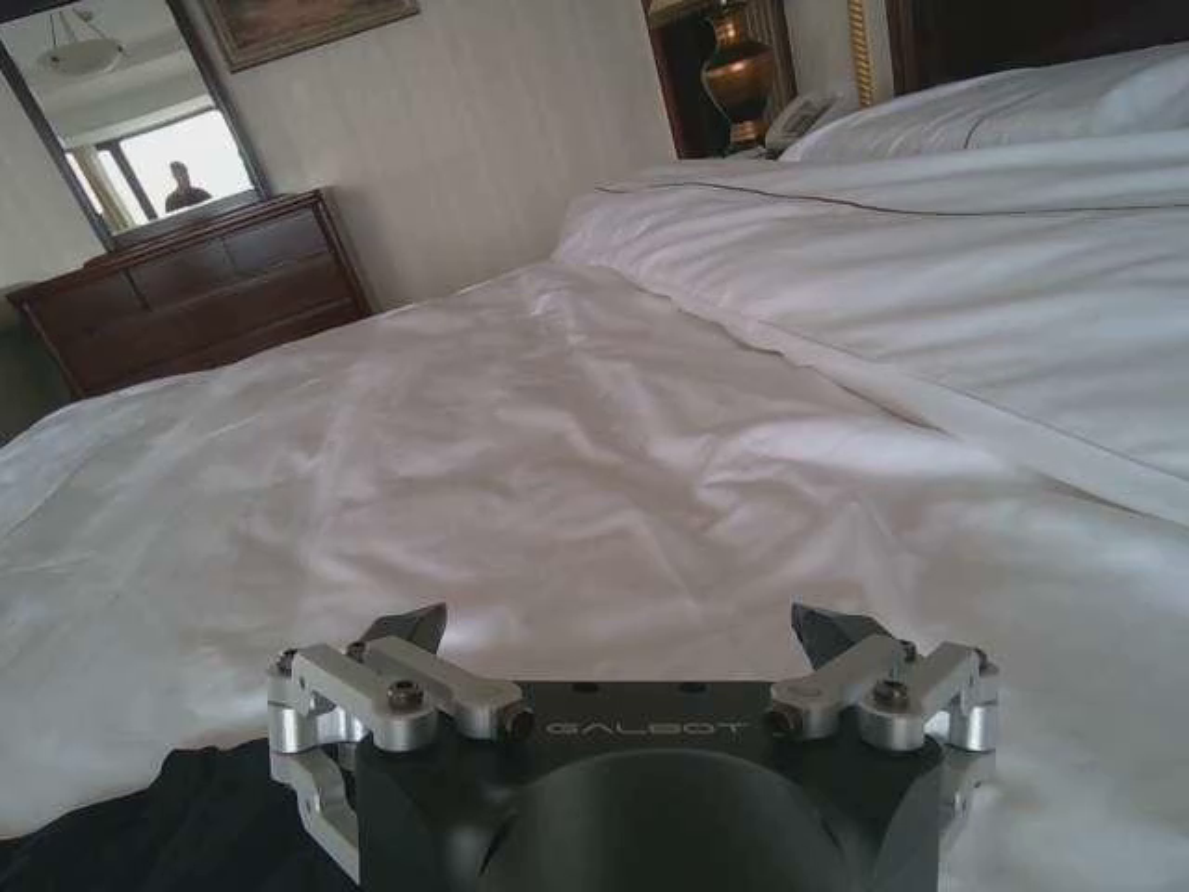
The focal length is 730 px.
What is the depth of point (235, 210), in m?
2.891
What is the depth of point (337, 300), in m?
2.857
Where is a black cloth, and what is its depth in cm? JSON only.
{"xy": [216, 826], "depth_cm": 36.0}
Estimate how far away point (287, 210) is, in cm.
270.0
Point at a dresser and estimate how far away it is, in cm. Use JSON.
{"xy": [249, 279], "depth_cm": 275.6}
